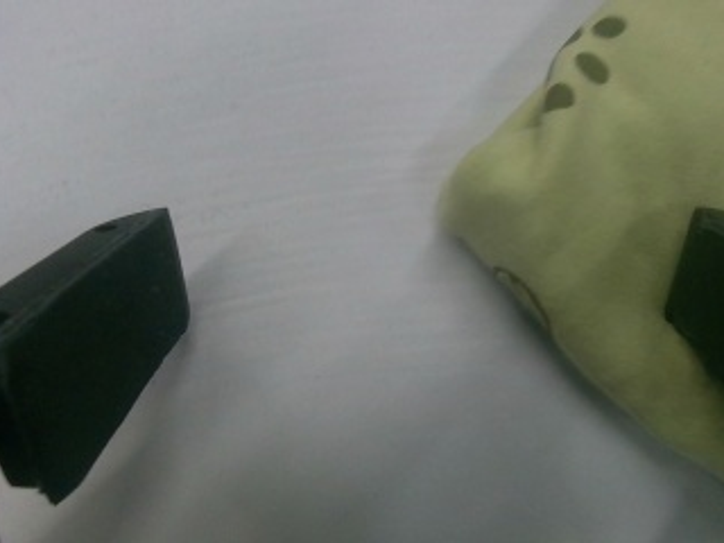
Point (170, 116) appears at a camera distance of 11.6 cm.
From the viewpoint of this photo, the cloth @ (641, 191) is 8.4 cm away.
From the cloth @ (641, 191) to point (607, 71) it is 2.4 cm.
